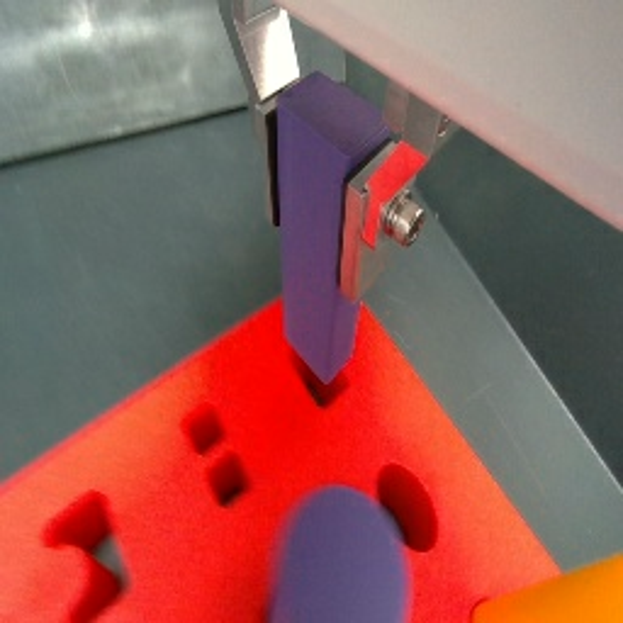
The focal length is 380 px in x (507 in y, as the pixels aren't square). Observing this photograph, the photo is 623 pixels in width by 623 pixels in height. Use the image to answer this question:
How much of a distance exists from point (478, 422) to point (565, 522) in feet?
0.23

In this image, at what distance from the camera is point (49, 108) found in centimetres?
35.7

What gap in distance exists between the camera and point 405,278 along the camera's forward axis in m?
0.34

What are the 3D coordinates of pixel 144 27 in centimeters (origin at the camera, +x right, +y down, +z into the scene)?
(-16.1, -21.5, 38.0)

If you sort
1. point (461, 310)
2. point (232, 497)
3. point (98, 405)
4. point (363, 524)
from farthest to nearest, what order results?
point (461, 310)
point (98, 405)
point (232, 497)
point (363, 524)

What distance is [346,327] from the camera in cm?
18.1

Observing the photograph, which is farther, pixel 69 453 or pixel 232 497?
pixel 232 497

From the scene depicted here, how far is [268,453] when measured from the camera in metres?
0.21

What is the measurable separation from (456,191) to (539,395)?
0.15 m

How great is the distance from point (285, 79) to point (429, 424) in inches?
6.38

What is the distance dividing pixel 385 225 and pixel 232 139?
1.048 feet

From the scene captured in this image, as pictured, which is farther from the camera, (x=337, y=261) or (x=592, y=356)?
(x=592, y=356)

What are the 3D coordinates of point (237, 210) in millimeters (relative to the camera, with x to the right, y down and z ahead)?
(-63, -71, 358)

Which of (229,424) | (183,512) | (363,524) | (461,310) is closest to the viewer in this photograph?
(363,524)

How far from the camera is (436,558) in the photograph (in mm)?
189

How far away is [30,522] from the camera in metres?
0.18

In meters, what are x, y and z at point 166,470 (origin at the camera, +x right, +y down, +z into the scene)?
(-0.072, 0.062, 0.196)

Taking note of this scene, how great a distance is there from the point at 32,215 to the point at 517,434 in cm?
42.1

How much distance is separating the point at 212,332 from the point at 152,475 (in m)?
0.11

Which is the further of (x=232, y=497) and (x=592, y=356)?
(x=592, y=356)

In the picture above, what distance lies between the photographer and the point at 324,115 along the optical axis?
0.13 metres

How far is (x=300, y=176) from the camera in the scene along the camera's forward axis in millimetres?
141

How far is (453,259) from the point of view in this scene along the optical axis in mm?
353
